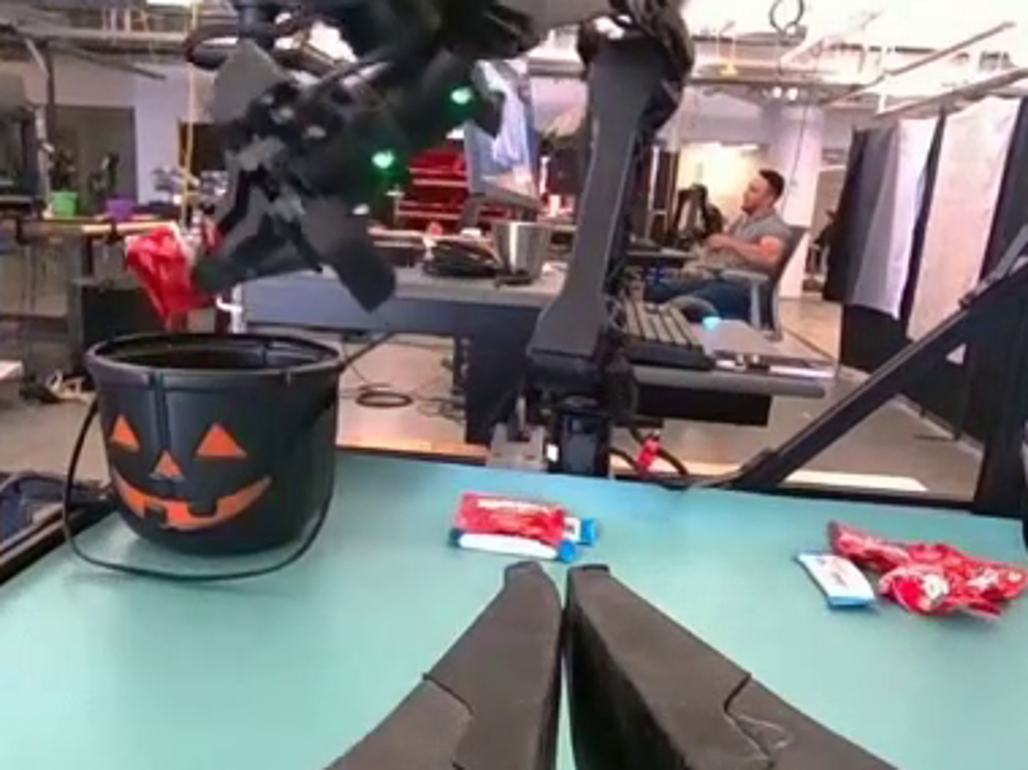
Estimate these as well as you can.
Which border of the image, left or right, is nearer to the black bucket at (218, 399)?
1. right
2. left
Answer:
2
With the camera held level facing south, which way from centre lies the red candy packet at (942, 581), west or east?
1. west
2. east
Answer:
1
